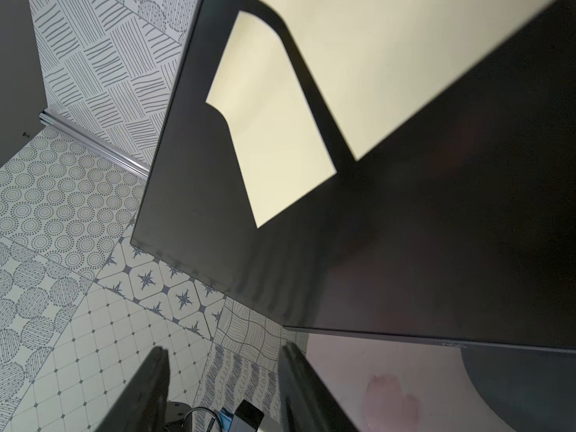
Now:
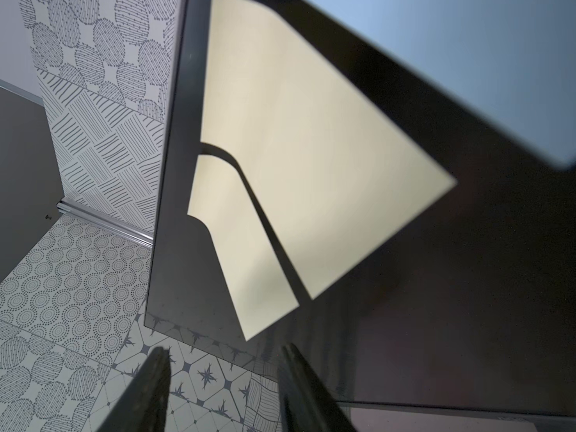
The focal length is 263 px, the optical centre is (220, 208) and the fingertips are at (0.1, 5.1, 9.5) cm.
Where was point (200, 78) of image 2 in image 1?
out of view
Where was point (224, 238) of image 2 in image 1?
[247, 125]
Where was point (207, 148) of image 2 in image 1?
[249, 4]
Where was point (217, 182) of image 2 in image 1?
[249, 58]
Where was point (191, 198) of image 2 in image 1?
[214, 83]
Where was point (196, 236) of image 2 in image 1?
[210, 133]
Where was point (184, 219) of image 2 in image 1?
[199, 113]
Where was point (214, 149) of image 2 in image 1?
[256, 5]
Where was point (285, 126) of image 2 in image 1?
out of view
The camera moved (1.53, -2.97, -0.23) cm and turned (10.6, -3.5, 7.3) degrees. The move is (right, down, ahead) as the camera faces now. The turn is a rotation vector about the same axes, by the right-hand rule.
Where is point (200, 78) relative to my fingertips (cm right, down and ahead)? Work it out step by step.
Same point in image 1: out of view, so can't triangulate
Depth by eye ≈ 9.2 cm
Right of the camera ≈ -0.7 cm
Down from the camera ≈ -4.3 cm
Offset = (right, down, depth) − fingertips = (-0.7, -4.3, 9.2) − (0.1, 5.1, 9.5) = (-0.8, -9.4, -0.3) cm
Between the fingers? no
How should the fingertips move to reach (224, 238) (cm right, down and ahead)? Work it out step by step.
Same point in image 1: (247, 125)
Lens distortion: small, but non-square pixels can throw off triangulation
Depth by eye ≈ 14.0 cm
Right of the camera = (x − centre x) × depth ÷ focal length = (224 − 220) × 14.0 ÷ 263 = 0.2 cm
Down from the camera = (y − centre y) × depth ÷ focal length = (238 − 208) × 14.0 ÷ 263 = 1.6 cm
Offset = (right, down, depth) − fingertips = (0.2, 1.6, 14.0) − (0.1, 5.1, 9.5) = (0.1, -3.5, 4.5) cm
Between the fingers? no
